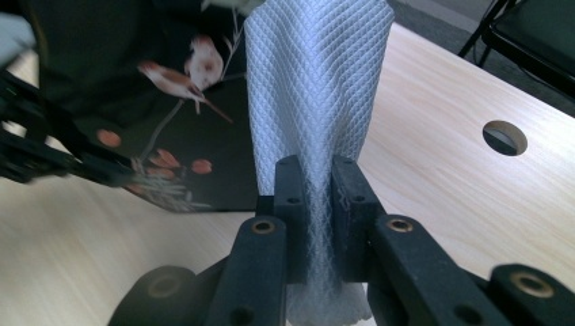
**Question:** How far is the plate located at (156, 102) away from the cloth located at (315, 87)? Roughly is fine.
**Answer:** Approx. 12 cm.

**Question:** How far is the point at (139, 167) away from the point at (105, 72)? Roughly is fine.
**Answer:** Approx. 10 cm.

**Question:** How far is the point at (297, 158) away from the point at (400, 99)? Roughly is fine.
**Answer:** Approx. 32 cm.

**Question:** How far is the point at (494, 192) away from the point at (335, 25)? Roughly is fine.
**Answer:** Approx. 31 cm.

**Question:** Find the depth of the point at (361, 264). Roughly is fine.
**Answer:** Approx. 8 cm.

**Question:** At what distance from the camera does the cloth located at (315, 87) appear? Roughly is fine.
**Answer:** Approx. 10 cm.

**Question:** Tell me the distance between the camera and the plate located at (156, 102). Roughly is fine.
**Answer:** Approx. 18 cm.

**Question:** Can you tell how far the point at (494, 192) is from the camera? Roughly is fine.
**Answer:** Approx. 32 cm.

